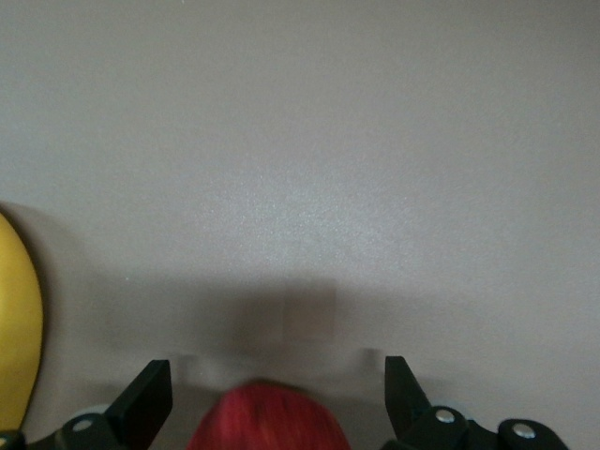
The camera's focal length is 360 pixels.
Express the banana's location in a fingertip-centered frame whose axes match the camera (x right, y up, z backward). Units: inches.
(-4.1, 1.1, 0.7)
